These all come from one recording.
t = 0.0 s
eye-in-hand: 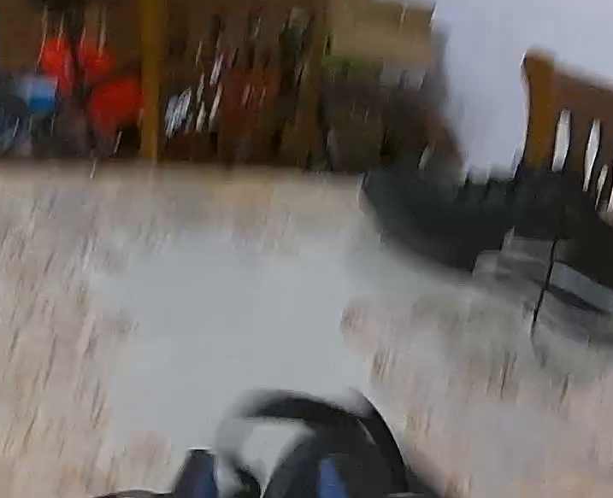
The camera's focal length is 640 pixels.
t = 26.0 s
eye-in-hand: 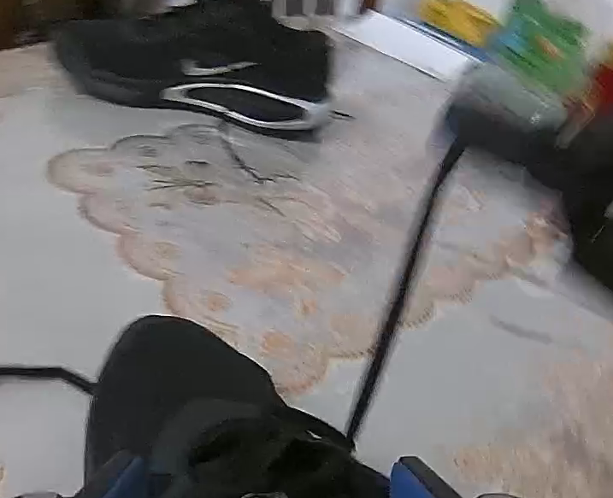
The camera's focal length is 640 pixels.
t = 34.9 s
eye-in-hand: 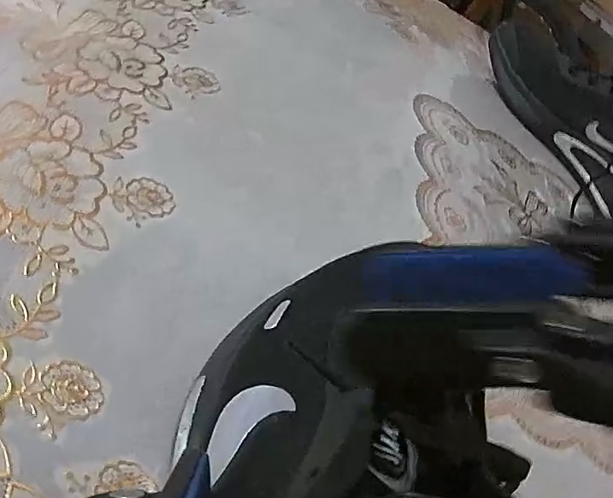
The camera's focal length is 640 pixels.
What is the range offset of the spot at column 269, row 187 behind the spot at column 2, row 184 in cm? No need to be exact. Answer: It's 9cm farther away.
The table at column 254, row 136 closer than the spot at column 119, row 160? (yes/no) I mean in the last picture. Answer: no
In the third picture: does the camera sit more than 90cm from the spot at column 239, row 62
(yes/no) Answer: no
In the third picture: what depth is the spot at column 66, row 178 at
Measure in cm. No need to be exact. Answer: Depth: 29cm.
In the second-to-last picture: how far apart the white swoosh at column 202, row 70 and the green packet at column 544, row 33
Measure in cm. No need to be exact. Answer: My estimate is 73cm.
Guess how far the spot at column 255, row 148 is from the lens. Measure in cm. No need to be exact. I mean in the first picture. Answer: Its depth is about 159cm.
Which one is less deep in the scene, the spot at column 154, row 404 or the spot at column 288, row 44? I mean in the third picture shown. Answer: The spot at column 154, row 404, it seems.
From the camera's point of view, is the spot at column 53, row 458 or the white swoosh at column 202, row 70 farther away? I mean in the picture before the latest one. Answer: The white swoosh at column 202, row 70, I'd say.
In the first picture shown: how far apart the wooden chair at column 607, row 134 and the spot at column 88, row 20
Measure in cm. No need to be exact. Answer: Roughly 170cm in a straight line.
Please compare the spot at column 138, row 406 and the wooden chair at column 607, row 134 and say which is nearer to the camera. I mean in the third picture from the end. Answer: Should be the spot at column 138, row 406.
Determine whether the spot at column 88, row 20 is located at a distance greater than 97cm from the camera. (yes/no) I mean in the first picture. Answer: yes
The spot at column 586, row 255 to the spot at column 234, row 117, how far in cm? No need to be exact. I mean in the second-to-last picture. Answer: About 47cm apart.
